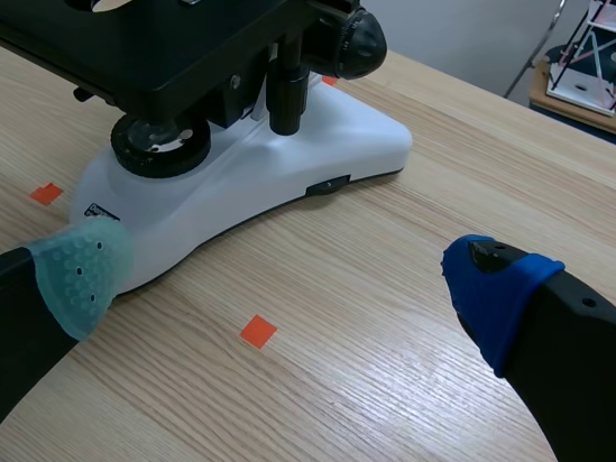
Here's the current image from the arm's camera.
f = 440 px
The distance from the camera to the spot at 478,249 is 10.2 cm.
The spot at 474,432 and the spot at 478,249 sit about 23.1 cm from each other.
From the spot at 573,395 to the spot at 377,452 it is 22.1 cm.
